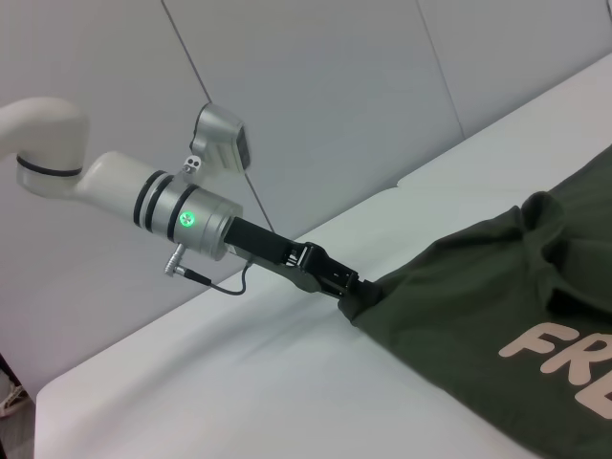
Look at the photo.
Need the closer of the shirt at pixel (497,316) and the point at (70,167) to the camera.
the shirt at pixel (497,316)
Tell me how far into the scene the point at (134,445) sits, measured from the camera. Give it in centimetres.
about 53.2 centimetres
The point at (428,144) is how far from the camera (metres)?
about 0.990 metres
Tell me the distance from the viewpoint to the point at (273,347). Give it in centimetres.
about 58.3 centimetres
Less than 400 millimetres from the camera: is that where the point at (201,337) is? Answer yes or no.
no
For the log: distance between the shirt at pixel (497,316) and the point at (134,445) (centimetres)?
about 34.1 centimetres
